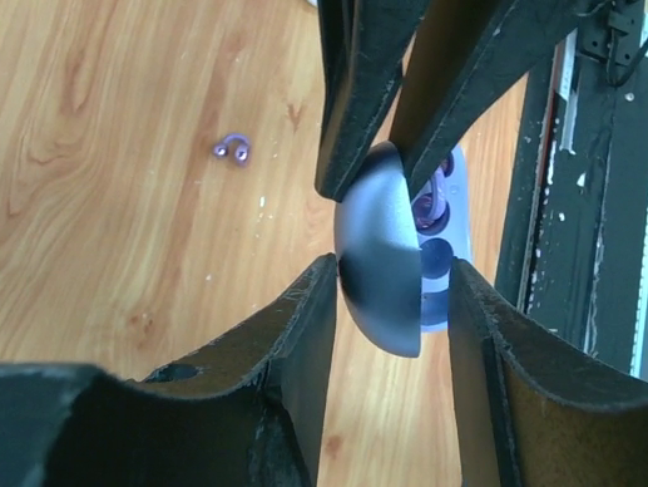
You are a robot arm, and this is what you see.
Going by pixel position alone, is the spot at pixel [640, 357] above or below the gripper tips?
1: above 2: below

2

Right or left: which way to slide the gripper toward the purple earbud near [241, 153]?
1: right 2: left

2

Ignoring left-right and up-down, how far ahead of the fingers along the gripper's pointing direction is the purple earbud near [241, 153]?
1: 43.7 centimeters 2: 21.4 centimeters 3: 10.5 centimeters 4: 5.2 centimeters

2

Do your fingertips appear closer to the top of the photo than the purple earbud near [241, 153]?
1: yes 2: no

2

